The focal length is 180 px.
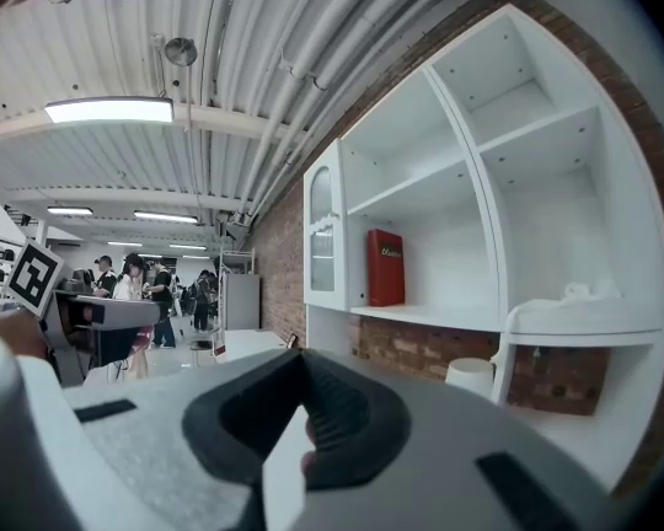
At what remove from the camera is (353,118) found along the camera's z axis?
1.055m

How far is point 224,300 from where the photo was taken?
7.725 feet

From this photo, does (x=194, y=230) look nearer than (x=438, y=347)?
No

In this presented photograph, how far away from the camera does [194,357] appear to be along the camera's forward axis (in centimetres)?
220.7

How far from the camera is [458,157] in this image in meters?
0.315

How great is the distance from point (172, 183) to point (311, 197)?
292.2 centimetres

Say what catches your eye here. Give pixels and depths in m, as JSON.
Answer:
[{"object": "red book", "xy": [385, 269], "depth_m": 0.616}]

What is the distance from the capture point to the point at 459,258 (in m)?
0.528

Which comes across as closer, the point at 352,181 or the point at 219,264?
the point at 352,181

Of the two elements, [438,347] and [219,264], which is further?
[219,264]

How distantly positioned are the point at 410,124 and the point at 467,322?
652 millimetres

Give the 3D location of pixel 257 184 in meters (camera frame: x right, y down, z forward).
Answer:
(-1.002, -1.111, 2.284)

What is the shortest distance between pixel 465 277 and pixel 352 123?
1.160 m

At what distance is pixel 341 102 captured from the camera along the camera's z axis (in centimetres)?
105.5

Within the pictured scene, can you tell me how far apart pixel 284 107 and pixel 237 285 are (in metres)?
2.273

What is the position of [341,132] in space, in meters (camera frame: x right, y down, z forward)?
(0.088, -0.965, 1.176)

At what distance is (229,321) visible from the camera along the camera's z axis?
2.353 metres

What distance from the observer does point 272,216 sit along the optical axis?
249.4 centimetres
